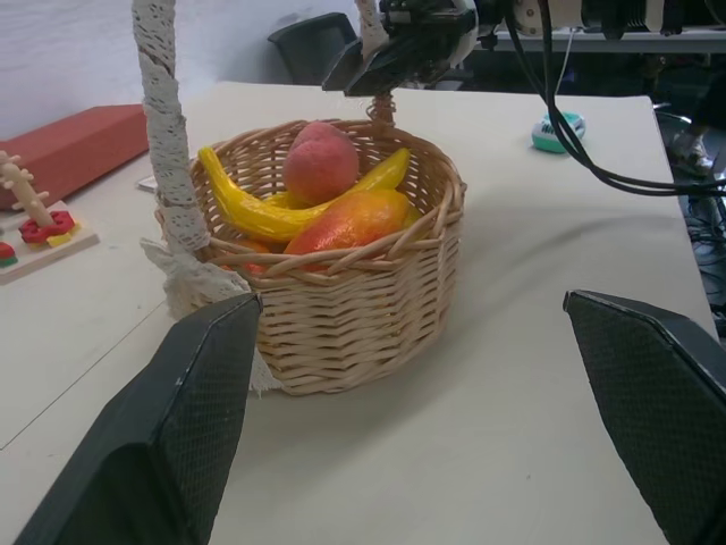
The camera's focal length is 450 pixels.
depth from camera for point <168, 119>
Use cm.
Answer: 17.9 cm
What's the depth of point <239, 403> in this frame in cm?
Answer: 8.6 cm
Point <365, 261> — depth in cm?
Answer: 21.8 cm
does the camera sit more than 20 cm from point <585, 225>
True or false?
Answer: true
